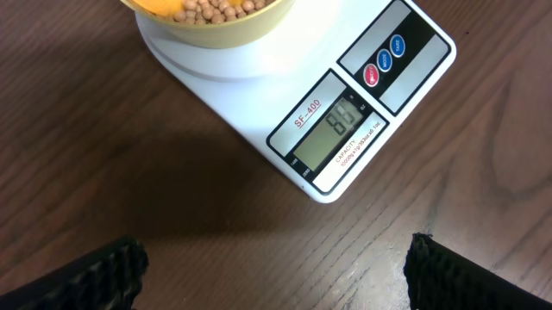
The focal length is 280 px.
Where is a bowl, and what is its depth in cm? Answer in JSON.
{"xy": [233, 34], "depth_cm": 15.2}
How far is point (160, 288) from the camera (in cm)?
18.8
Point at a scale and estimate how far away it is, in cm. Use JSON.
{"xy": [315, 89], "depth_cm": 18.7}
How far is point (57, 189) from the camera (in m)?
0.199
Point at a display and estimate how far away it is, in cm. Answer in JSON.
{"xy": [334, 127], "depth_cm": 18.6}
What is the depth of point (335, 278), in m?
0.188
